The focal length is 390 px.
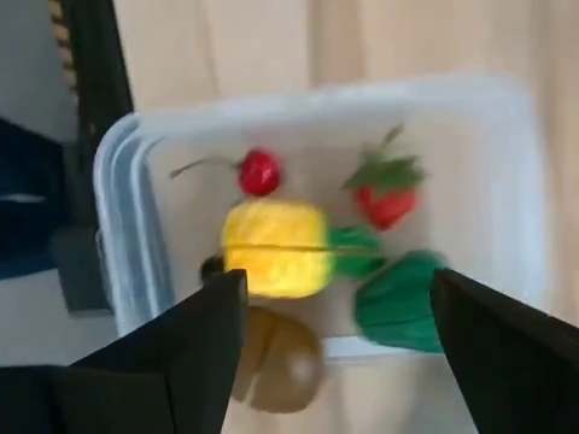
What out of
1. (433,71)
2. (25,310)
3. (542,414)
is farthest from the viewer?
(25,310)

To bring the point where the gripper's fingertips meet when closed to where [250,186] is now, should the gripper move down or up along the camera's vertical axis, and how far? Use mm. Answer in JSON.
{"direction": "up", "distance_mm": 34}

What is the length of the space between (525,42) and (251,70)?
14.0 centimetres

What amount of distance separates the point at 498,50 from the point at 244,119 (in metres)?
0.135

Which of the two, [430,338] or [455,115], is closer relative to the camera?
[430,338]

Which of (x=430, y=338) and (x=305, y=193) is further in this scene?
(x=305, y=193)

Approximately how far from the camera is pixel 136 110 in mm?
226

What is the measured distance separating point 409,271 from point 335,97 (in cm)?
9.8

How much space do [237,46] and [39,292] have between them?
1.204 metres

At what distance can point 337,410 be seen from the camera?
9.18 inches

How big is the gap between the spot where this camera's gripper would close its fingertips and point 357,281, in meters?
0.112

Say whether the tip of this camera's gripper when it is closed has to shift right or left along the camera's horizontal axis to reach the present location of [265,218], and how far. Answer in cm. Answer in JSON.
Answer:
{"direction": "left", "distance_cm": 2.6}

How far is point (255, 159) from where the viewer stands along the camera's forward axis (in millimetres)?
198

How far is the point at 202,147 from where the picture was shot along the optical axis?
0.222m

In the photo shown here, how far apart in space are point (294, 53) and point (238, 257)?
0.366 ft

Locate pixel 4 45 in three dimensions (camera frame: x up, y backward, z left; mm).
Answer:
(482, -1128, 798)

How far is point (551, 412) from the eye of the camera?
0.196 ft

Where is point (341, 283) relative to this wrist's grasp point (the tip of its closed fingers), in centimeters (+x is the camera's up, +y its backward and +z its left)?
(-1.9, -11.1, -1.4)

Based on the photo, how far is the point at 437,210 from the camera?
0.680 feet

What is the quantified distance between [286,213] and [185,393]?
0.394ft

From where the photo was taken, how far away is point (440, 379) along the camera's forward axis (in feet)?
0.721

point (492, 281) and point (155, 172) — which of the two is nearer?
point (492, 281)

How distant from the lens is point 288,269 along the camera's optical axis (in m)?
0.179

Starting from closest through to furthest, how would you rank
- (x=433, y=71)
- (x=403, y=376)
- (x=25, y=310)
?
(x=433, y=71) < (x=403, y=376) < (x=25, y=310)

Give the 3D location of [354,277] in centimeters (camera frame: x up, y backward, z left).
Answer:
(-3.4, -21.7, -3.6)

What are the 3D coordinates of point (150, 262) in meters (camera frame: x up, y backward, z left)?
(-0.022, -0.195, 0.068)

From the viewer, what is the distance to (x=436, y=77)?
0.649 feet
